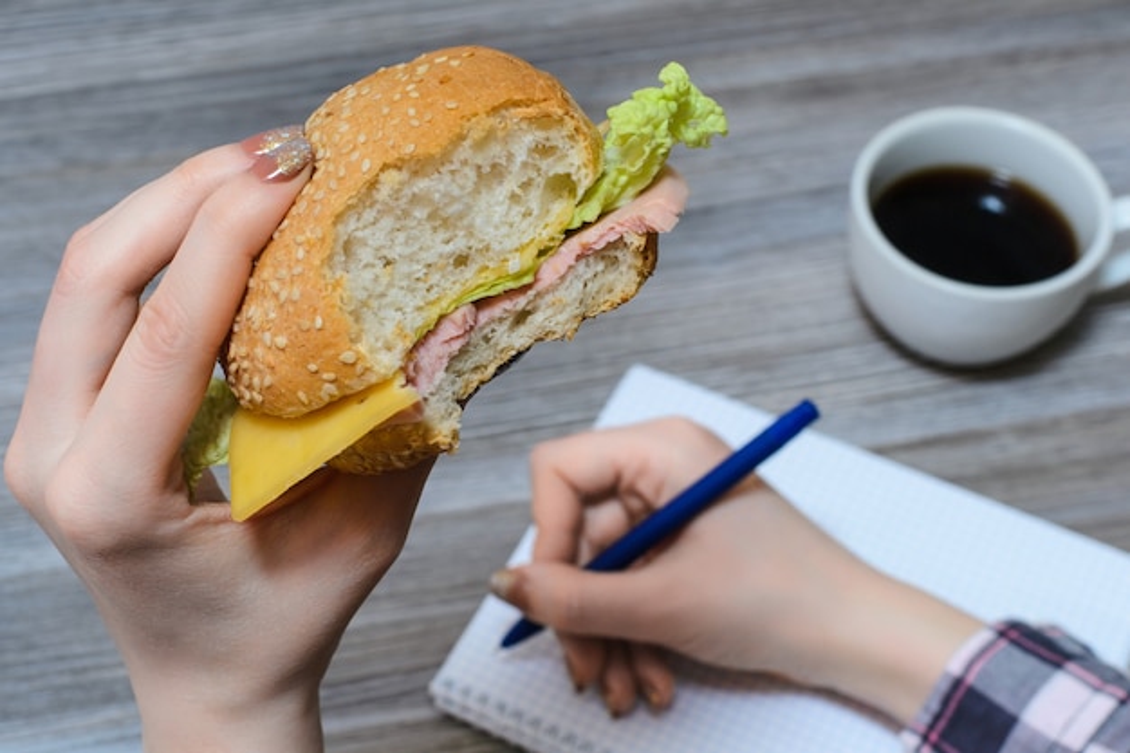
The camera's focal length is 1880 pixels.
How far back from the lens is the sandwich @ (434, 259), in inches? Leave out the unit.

17.1

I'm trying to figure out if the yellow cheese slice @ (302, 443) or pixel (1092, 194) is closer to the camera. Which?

yellow cheese slice @ (302, 443)

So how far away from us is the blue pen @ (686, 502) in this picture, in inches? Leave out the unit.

21.5

